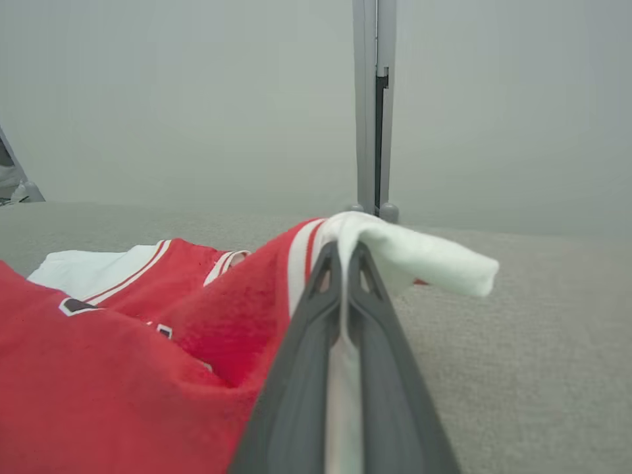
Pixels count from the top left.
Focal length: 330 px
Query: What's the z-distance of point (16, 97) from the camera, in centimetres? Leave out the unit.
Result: 87
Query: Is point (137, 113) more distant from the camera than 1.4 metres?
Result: No.
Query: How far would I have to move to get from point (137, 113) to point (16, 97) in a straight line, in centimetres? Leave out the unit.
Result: 39
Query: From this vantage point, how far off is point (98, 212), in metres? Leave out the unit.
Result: 0.49
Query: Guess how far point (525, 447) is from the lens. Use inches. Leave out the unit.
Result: 6
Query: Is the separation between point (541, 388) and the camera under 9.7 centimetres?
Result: No.
